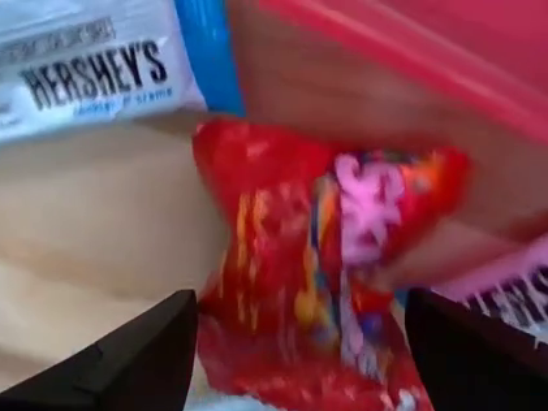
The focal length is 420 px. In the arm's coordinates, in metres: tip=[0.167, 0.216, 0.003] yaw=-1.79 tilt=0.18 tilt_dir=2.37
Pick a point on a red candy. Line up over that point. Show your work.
Red candy: at (331, 260)
Where the gripper would land: (308, 305)
Offset right in the image ≈ 0.004 m
Offset up in the image ≈ 0.018 m
Image right, in the arm's axes = (cos(yaw), sin(yaw)) = (cos(-1.79), sin(-1.79)) = (-0.217, -0.976)
Image up, in the arm's axes = (-sin(yaw), cos(yaw)) = (0.976, -0.217)
Move = offset right * image right + offset up * image up = 0.004 * (-0.217, -0.976) + 0.018 * (0.976, -0.217) = (0.017, -0.008) m
New position = tip + move = (0.167, 0.216) + (0.017, -0.008) = (0.184, 0.208) m
Distance to move = sqrt(0.017^2 + (-0.008)^2) = 0.019 m
Lined up before the move (within 0.02 m)? 0.019 < 0.02, so yes
